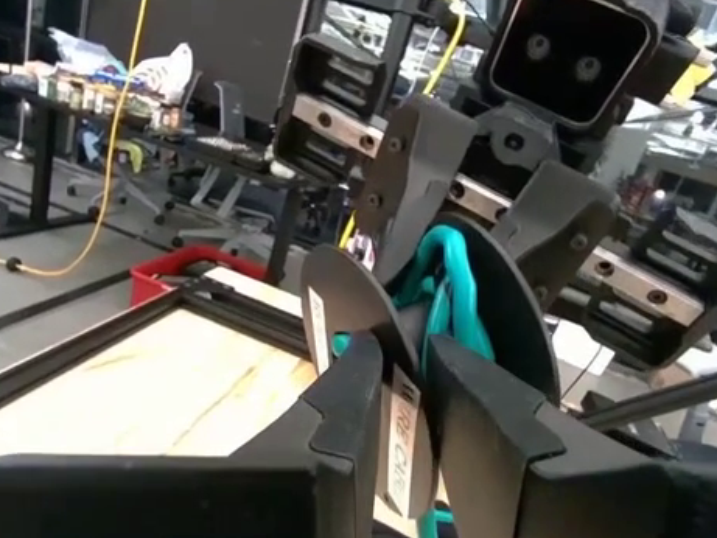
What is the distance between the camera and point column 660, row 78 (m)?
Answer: Depth: 0.18 m.
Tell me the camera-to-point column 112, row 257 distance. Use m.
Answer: It's about 2.66 m away.
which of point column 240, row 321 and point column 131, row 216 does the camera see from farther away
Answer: I'd go with point column 131, row 216.
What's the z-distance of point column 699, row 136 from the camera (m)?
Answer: About 3.35 m from the camera.
